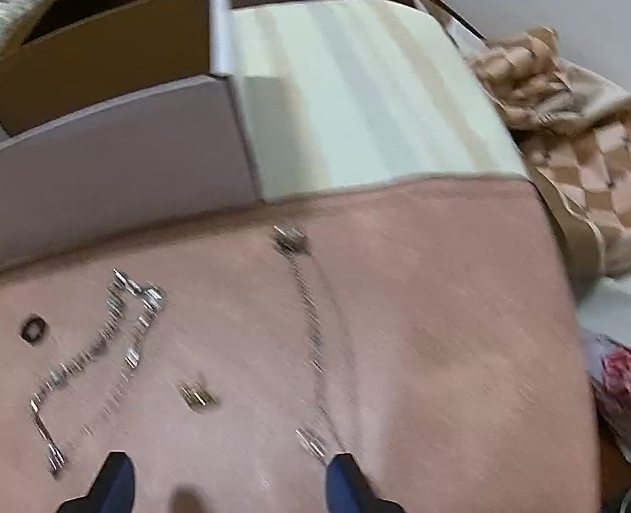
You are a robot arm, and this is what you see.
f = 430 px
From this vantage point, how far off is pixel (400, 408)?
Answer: 14.1 cm
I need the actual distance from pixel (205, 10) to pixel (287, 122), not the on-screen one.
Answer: 8.5 cm
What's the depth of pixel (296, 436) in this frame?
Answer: 13.6 cm
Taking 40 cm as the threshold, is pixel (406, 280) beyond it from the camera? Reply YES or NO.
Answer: NO
